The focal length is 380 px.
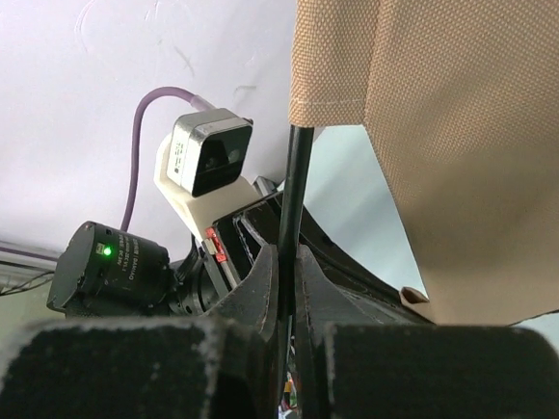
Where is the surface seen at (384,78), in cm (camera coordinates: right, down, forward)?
(2.7, -3.4, 9.7)

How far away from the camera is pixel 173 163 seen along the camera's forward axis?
0.212 meters

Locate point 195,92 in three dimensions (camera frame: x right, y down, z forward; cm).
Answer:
(-12.1, -16.7, 54.4)

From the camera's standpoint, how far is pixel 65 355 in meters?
0.033

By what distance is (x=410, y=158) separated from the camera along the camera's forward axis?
0.117m

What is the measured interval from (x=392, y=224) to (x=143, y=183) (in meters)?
0.406

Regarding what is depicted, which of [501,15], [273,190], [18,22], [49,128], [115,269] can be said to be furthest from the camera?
[273,190]

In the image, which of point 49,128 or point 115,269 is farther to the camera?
point 49,128

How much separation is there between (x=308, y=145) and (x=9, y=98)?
1.701 feet

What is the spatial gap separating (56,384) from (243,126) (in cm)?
19.7

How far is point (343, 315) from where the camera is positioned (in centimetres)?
7.8

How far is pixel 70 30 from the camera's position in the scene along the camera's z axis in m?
0.445

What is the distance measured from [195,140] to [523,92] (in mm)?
149

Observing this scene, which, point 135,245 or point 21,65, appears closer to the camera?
point 135,245

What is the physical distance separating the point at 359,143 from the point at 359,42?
42.9 cm

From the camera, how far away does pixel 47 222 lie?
61.2cm

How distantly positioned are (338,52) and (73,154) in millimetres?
556

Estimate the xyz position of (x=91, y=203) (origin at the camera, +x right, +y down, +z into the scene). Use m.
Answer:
(-0.304, -0.009, 0.614)

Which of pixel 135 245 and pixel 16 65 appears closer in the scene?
pixel 135 245

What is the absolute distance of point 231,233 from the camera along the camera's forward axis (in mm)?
206

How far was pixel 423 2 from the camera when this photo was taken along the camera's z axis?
0.087 m

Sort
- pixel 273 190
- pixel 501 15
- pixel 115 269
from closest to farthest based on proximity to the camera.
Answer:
pixel 501 15 < pixel 115 269 < pixel 273 190

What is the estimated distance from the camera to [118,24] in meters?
0.457
